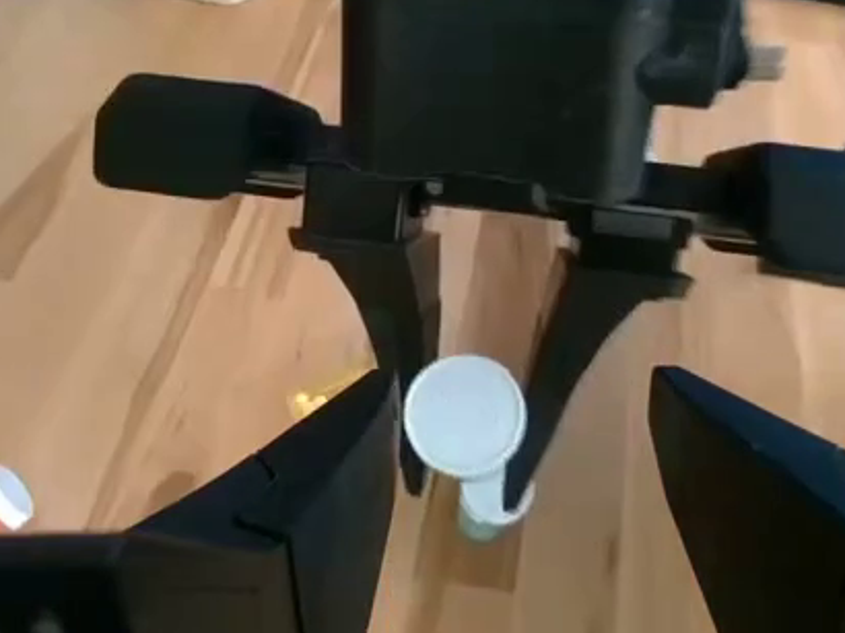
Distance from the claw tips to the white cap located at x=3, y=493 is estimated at 26.3cm.
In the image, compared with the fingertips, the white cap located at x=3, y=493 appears lower.
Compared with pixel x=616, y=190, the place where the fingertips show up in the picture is lower.
